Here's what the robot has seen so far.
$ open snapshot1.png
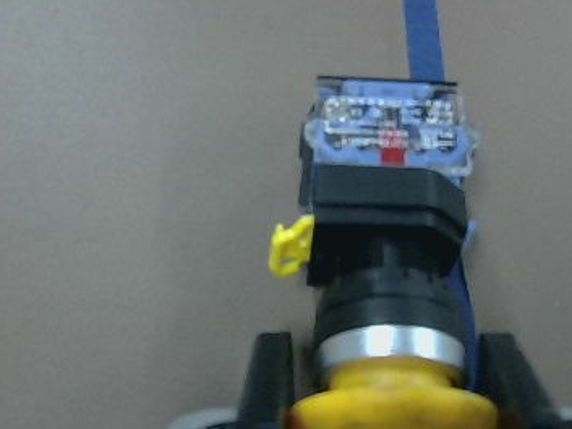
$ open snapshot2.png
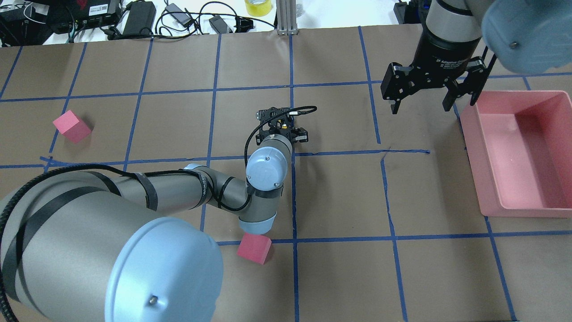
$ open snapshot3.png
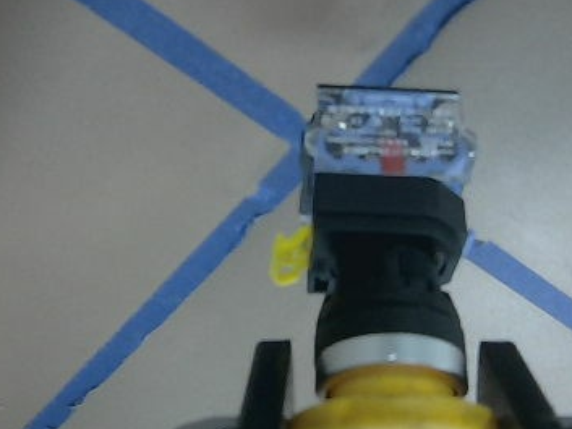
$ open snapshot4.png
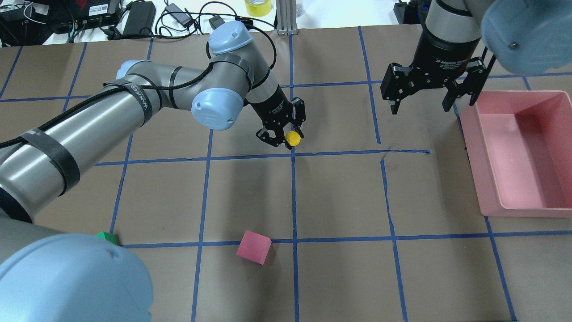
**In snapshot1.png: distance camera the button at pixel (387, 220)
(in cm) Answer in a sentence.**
The button at pixel (387, 220) sits about 14.5 centimeters away.

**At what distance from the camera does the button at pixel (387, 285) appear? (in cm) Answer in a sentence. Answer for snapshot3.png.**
The button at pixel (387, 285) sits about 14.3 centimeters away.

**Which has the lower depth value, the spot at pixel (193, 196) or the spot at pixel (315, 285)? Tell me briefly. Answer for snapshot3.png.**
Closer: the spot at pixel (315, 285)

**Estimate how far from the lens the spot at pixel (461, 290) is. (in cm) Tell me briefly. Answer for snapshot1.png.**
Roughly 17.6 centimeters.

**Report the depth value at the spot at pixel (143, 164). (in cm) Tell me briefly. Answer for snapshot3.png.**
Somewhere near 21.6 centimeters.

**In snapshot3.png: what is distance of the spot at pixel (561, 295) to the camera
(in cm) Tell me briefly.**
26.6 centimeters, roughly.

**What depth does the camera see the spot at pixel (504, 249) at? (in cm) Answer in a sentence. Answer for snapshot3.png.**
I'd say 25.0 centimeters.

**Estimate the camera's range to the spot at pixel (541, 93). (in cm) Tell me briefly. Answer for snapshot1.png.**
Roughly 20.6 centimeters from the viewpoint.

